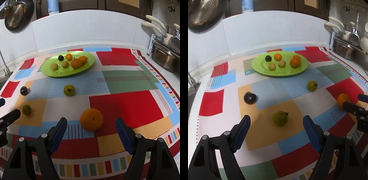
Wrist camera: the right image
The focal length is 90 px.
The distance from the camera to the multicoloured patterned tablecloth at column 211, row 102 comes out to nineteen centimetres.
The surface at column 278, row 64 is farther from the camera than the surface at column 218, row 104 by ten centimetres.
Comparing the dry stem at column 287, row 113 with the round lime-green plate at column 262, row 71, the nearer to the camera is the dry stem.
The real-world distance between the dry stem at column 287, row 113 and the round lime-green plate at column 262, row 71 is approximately seventeen centimetres.
